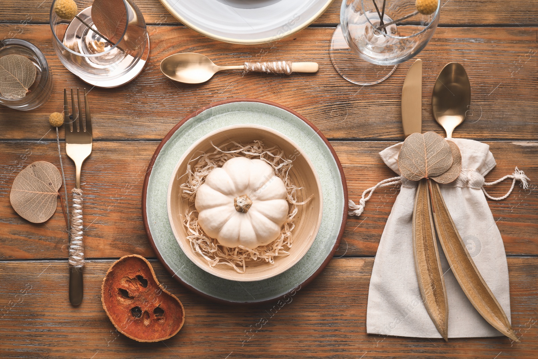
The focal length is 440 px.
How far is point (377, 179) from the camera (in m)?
0.45
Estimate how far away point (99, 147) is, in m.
0.44
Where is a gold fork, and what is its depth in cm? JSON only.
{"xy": [78, 156], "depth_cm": 43.7}
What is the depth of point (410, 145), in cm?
42.8
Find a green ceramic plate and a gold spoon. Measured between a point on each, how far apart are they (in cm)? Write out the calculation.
Green ceramic plate: pixel (208, 126), depth: about 41.7 cm
Gold spoon: pixel (207, 67), depth: about 44.4 cm
Offset in the image plane: about 6.3 cm
Depth offset = 44.4 - 41.7 = 2.7 cm
Distance = sqrt(offset in the image plane^2 + depth offset^2) = sqrt(6.3^2 + 2.7^2) = 6.9 cm
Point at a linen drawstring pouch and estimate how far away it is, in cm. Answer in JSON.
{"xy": [399, 258], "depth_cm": 44.0}
